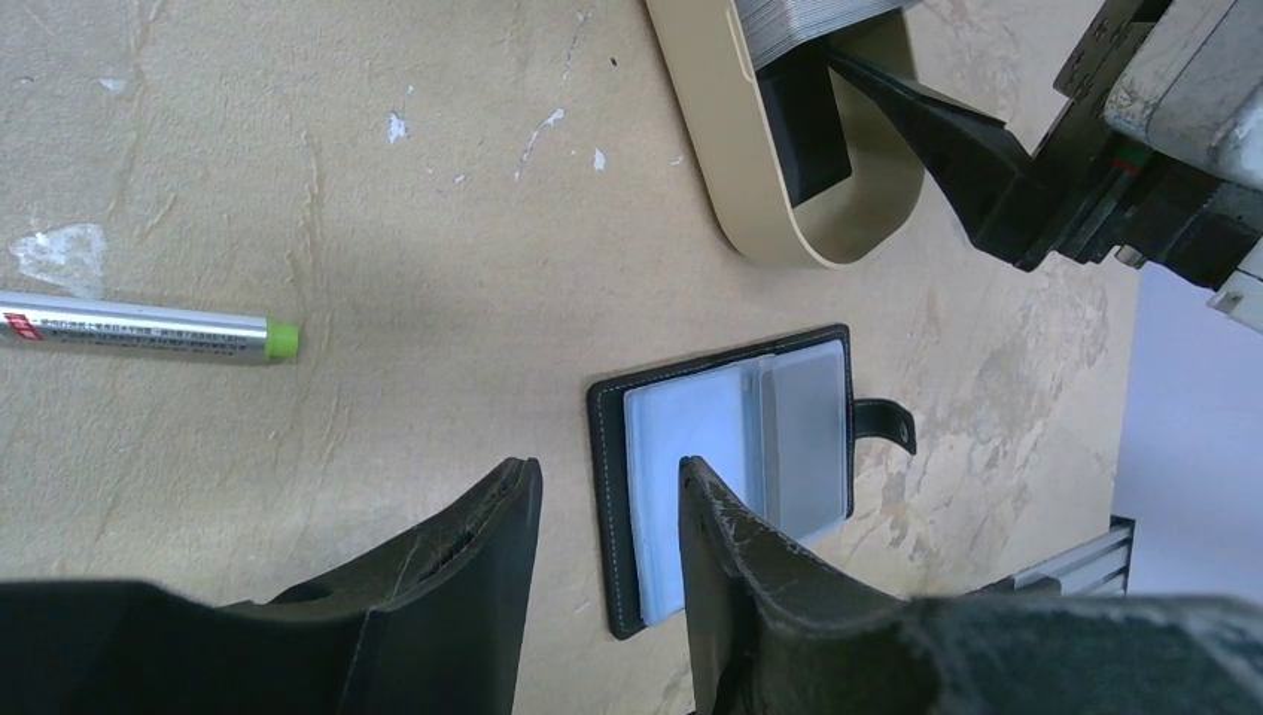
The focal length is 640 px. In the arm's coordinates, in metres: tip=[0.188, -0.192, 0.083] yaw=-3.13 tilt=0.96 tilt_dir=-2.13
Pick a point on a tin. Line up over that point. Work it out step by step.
Tin: pixel (715, 134)
Going straight down, the gripper lands at: (474, 426)
Gap right in the image ≈ 0.083 m
Gap up in the image ≈ 0.102 m
Image right, in the arm's axes = (cos(yaw), sin(yaw)) = (cos(-3.13), sin(-3.13)) = (-1.000, -0.012)
Image up, in the arm's axes = (-sin(yaw), cos(yaw)) = (0.012, -1.000)
Move = gap right × image right + gap up × image up = 0.083 × (-1.000, -0.012) + 0.102 × (0.012, -1.000) = (-0.082, -0.103) m
Goal = tip + move = (0.188, -0.192) + (-0.082, -0.103) = (0.106, -0.295) m
Distance to move = √((-0.082)² + (-0.103)²) = 0.132 m
Lined up before the move (within 0.02 m)? 0.132 ≥ 0.02, so no
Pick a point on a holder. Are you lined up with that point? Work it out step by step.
Holder: pixel (775, 432)
Going straight down, the gripper lands at: (474, 426)
Gap right in the image ≈ 0.135 m
Gap up in the image ≈ -0.015 m
Image right, in the arm's axes = (cos(yaw), sin(yaw)) = (cos(-3.13), sin(-3.13)) = (-1.000, -0.012)
Image up, in the arm's axes = (-sin(yaw), cos(yaw)) = (0.012, -1.000)
Move = gap right × image right + gap up × image up = 0.135 × (-1.000, -0.012) + (-0.015) × (0.012, -1.000) = (-0.135, 0.013) m
Goal = tip + move = (0.188, -0.192) + (-0.135, 0.013) = (0.053, -0.179) m
Distance to move = √((-0.135)² + 0.013²) = 0.136 m
Lined up (within 0.02 m)? 0.136 ≥ 0.02, so no
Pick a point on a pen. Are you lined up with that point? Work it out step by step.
Pen: pixel (134, 325)
Going straight down, the gripper lands at: (474, 426)
Gap right in the image ≈ -0.087 m
Gap up in the image ≈ 0.034 m
Image right, in the arm's axes = (cos(yaw), sin(yaw)) = (cos(-3.13), sin(-3.13)) = (-1.000, -0.012)
Image up, in the arm's axes = (-sin(yaw), cos(yaw)) = (0.012, -1.000)
Move = gap right × image right + gap up × image up = -0.087 × (-1.000, -0.012) + 0.034 × (0.012, -1.000) = (0.087, -0.033) m
Goal = tip + move = (0.188, -0.192) + (0.087, -0.033) = (0.275, -0.225) m
Distance to move = √(0.087² + (-0.033)²) = 0.093 m
Lined up (within 0.02 m)? 0.093 ≥ 0.02, so no
